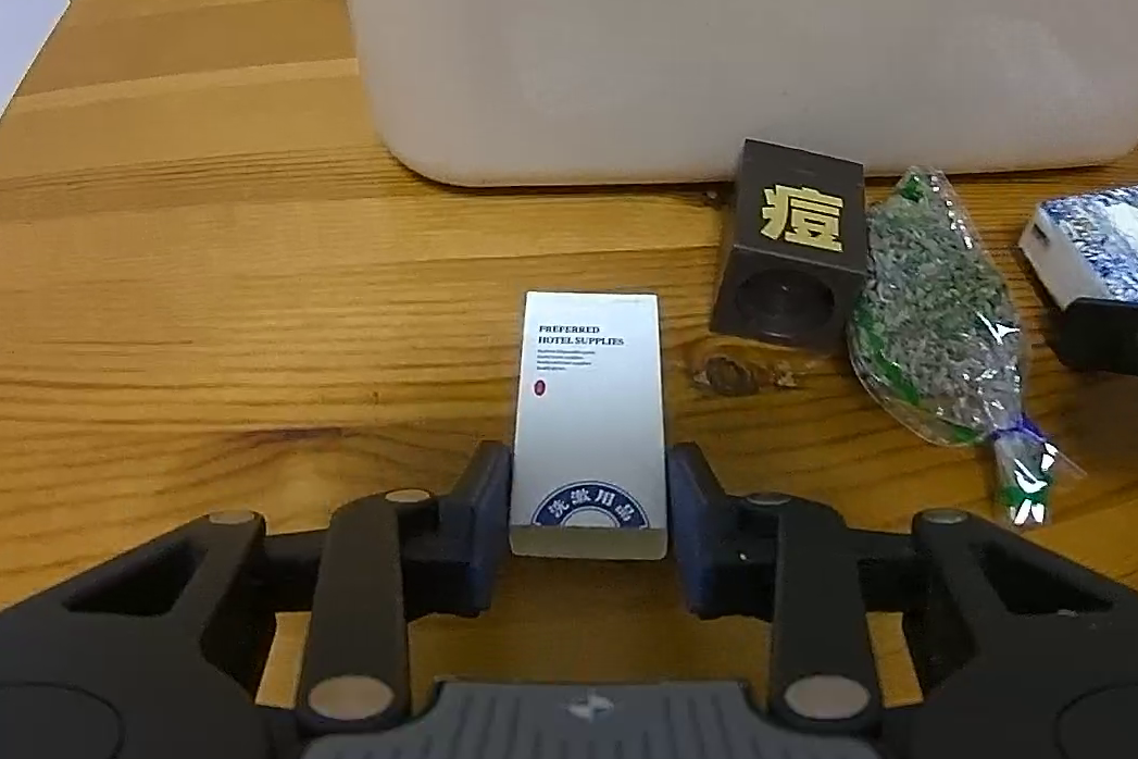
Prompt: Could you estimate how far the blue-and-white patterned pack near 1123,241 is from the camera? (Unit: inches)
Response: ~7.7 in.

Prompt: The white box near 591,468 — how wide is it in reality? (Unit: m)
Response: ~0.028 m.

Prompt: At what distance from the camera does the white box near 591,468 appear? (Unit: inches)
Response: ~5.9 in.

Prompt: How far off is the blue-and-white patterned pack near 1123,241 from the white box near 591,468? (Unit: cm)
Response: ~16.5 cm.

